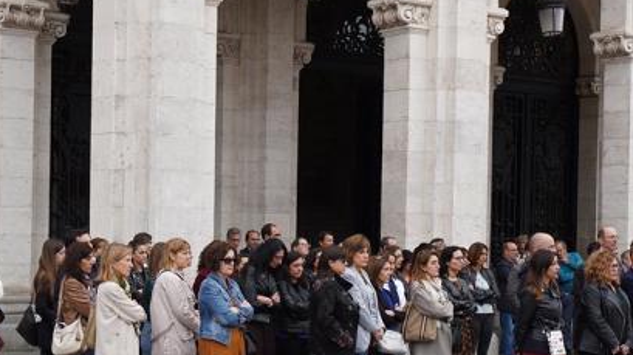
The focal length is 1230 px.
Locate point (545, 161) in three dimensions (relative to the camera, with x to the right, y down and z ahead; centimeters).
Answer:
(452, -31, 2452)

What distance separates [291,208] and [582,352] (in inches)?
338

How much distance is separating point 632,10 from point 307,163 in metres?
6.12

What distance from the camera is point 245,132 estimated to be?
18.7m

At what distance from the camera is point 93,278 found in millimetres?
10317

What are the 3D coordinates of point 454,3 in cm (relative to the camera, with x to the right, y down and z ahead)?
(176, -222, 1578)

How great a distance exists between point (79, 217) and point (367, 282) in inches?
327

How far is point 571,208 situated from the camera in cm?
2490

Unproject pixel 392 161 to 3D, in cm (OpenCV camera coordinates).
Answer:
(97, -20, 1585)

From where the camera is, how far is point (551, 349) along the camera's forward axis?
1017cm

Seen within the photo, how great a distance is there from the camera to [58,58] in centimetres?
1797

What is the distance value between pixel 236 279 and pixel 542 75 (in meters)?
14.7

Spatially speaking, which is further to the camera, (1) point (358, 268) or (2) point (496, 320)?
(2) point (496, 320)

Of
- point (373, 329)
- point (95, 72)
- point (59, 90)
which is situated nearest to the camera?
point (373, 329)

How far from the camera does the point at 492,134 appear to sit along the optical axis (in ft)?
77.0

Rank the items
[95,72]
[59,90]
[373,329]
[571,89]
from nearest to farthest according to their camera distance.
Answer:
1. [373,329]
2. [95,72]
3. [59,90]
4. [571,89]

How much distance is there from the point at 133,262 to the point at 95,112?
111 inches

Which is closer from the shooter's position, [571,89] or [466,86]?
[466,86]

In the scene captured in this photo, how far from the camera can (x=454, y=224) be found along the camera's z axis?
15.6 m

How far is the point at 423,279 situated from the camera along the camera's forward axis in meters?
11.0

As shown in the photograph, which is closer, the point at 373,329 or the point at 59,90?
the point at 373,329

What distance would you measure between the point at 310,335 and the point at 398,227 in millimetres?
5286

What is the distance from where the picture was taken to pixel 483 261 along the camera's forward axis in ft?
43.5
